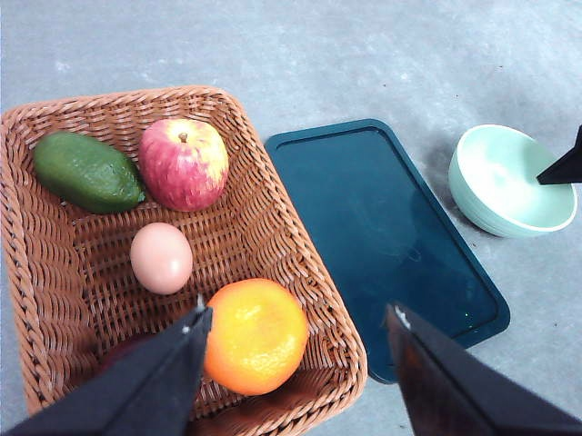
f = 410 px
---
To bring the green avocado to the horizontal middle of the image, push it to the right.
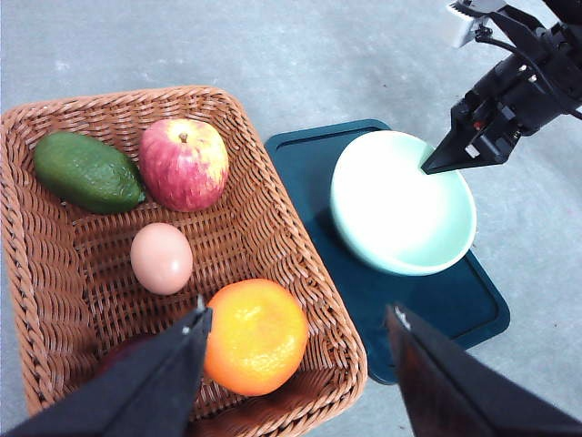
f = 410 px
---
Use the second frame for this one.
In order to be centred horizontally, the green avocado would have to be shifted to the right.
